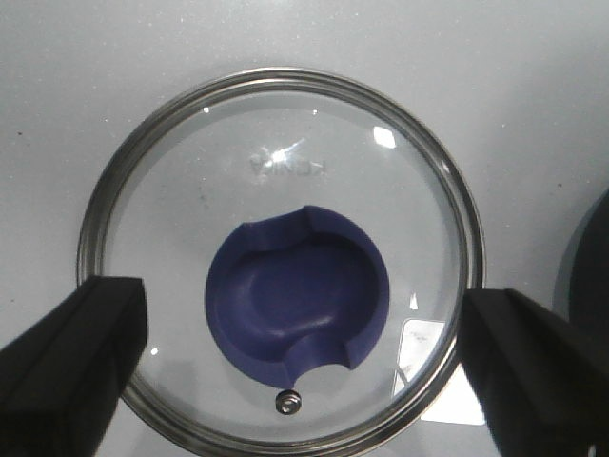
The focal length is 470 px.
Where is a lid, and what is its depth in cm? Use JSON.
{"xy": [282, 258], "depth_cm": 16.0}
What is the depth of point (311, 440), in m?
0.215
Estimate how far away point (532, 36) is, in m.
0.221
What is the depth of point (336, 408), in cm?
21.7
